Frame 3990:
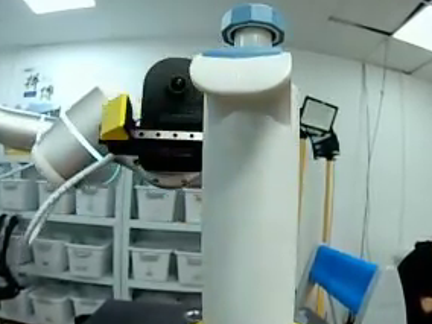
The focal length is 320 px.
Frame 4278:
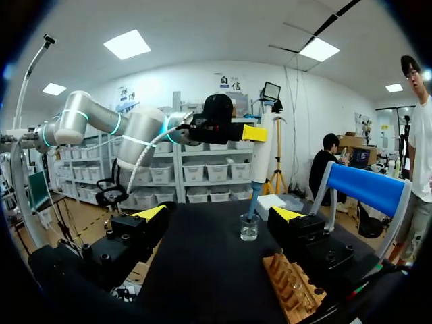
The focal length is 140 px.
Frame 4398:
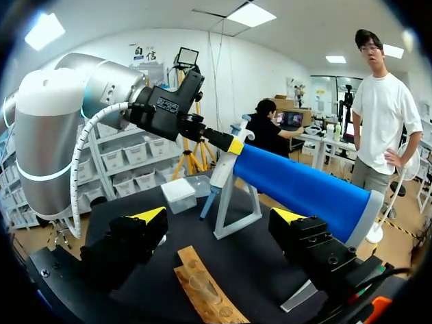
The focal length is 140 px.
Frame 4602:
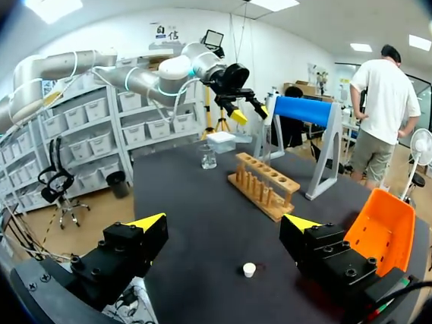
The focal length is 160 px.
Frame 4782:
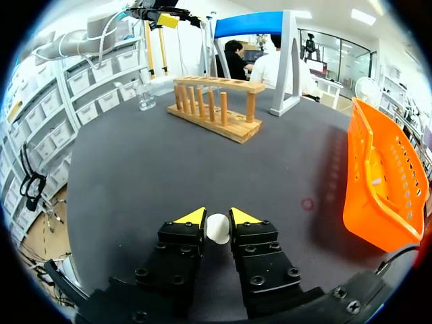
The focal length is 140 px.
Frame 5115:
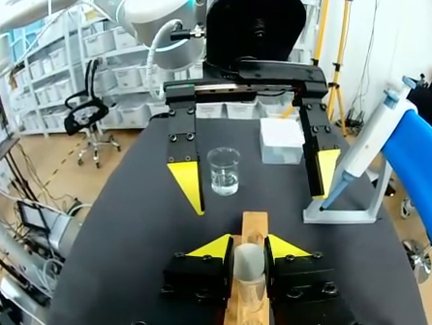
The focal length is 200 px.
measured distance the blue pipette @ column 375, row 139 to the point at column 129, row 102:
2.32 m
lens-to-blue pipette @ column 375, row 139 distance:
0.19 m
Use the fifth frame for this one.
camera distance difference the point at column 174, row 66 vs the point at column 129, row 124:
1.81 m
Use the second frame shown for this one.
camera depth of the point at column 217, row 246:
0.40 m
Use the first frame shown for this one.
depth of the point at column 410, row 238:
2.67 m
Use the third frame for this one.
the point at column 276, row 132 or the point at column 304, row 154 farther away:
The point at column 304, row 154
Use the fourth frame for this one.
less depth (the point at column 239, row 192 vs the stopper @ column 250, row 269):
The stopper @ column 250, row 269
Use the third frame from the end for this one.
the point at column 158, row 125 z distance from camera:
1.82 m
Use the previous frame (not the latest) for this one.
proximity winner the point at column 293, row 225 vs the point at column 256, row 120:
The point at column 293, row 225
